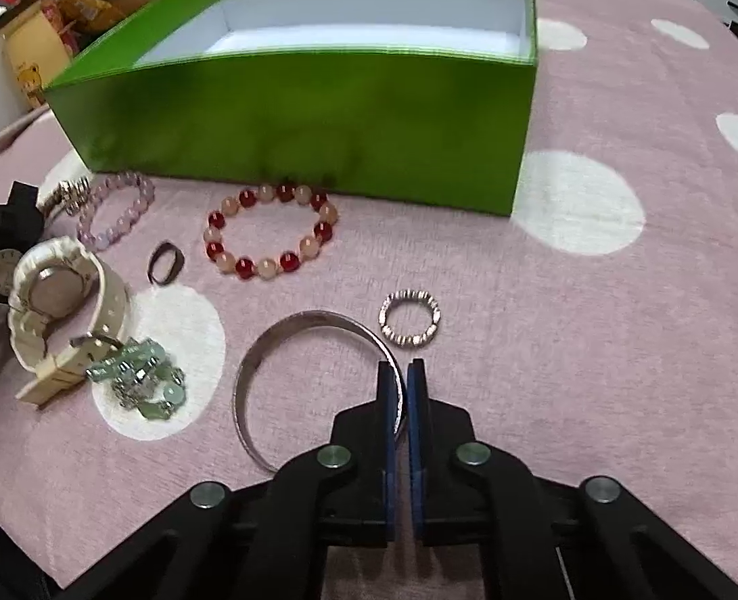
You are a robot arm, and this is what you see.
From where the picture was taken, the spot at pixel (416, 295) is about 15.3 cm away.
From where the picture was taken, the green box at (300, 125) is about 15.5 cm away.
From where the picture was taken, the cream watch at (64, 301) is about 16.7 cm away.
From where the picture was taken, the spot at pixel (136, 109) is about 16.9 cm away.
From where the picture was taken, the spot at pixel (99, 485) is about 12.7 cm away.
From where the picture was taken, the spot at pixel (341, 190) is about 18.4 cm away.
